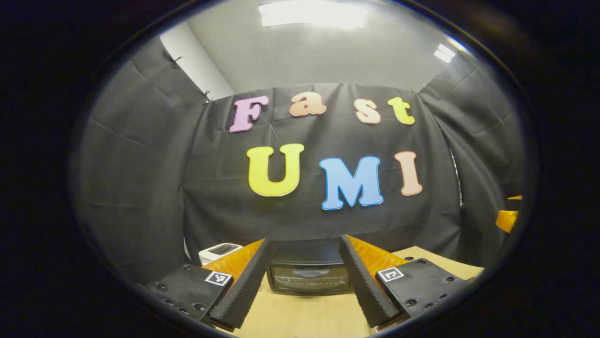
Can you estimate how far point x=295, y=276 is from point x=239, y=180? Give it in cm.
around 69.4 cm
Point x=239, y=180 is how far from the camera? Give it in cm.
around 87.3 cm
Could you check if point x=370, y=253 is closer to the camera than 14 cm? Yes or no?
yes
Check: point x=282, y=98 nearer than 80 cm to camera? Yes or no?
no
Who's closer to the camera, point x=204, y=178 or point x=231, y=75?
point x=204, y=178
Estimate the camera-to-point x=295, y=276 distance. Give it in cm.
around 39.3 cm
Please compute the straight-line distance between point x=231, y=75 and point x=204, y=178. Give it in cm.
around 217.4 cm
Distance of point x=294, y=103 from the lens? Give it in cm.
around 102.5 cm
